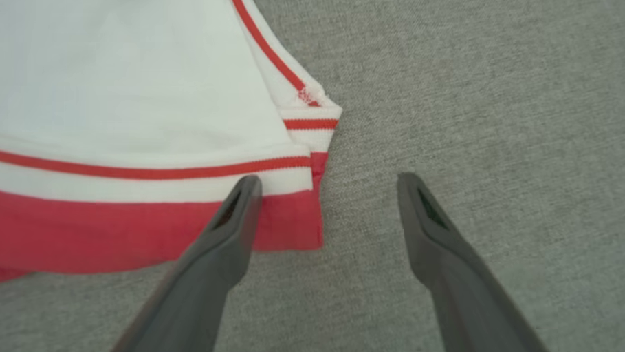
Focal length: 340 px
How far off is the white sleeve at [81, 69] from pixel [223, 279]? Roughly is fine. Tell me briefly.
0.11 meters
distance pixel [484, 37] and pixel [451, 281]
Roughly is fine. Tell me briefly.
0.11 meters or so.
How far is pixel [194, 291] from me, looking through this camera? Roughly is fine. Tell me briefly.
0.07 meters, roughly.
What is the depth value of the white sleeve at [81, 69]? Roughly is fine. Answer in a sentence.
Its depth is about 0.13 meters.
How much farther from the camera is pixel [414, 291] than pixel [223, 279]? Roughly is fine. Answer in a sentence.
It's 0.04 meters farther away.
